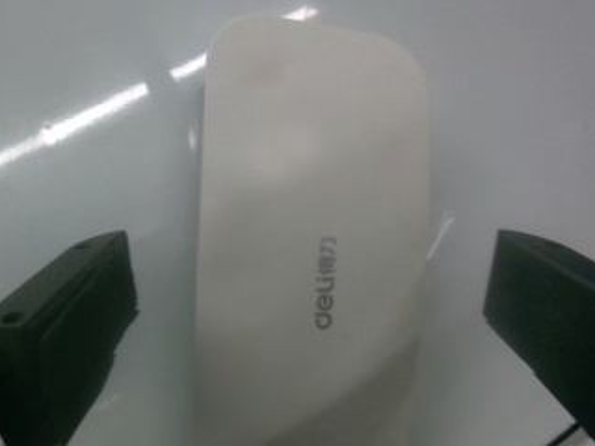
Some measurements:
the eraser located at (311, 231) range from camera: 3.9 inches.
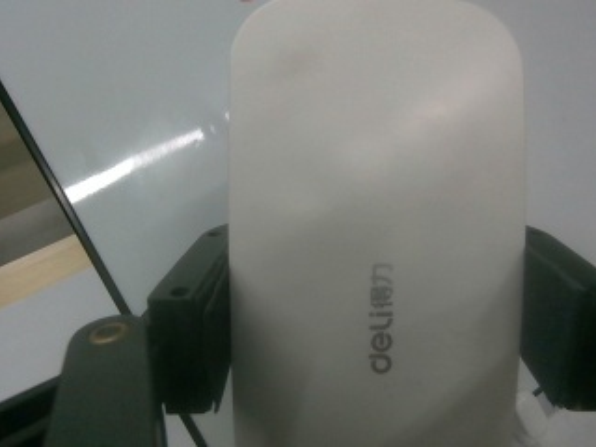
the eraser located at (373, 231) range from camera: 3.2 inches.
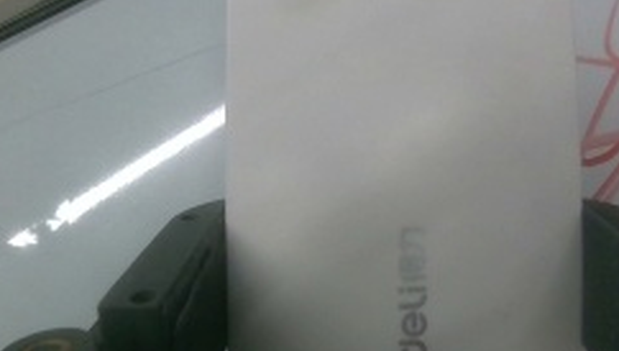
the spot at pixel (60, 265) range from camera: 4.8 inches.
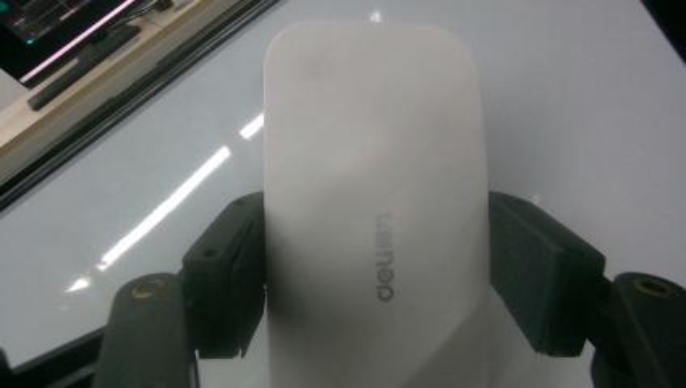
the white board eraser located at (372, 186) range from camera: 3.8 inches.
